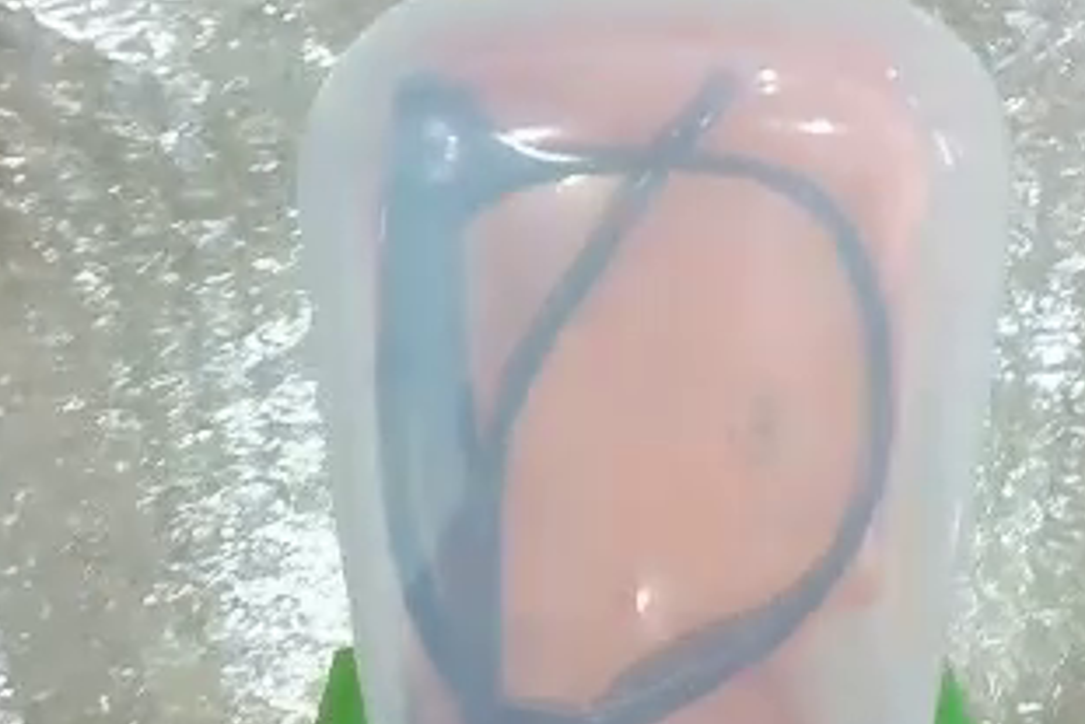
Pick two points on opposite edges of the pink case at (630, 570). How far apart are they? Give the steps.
Physical span ≈ 5.6 cm
Opposite edges: (344, 570), (953, 570)
Span in the image = 953 − 344 = 609 px
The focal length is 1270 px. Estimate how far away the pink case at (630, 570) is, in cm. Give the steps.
Distance = focal length × physical span / span in the image = 1270 × 5.6 / 609 = 11.7 cm
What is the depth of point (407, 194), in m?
0.10
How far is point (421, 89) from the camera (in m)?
0.10
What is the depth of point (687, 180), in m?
0.10
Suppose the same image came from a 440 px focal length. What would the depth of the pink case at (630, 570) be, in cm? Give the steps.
Distance = focal length × physical span / span in the image = 440 × 5.6 / 609 = 4.0 cm
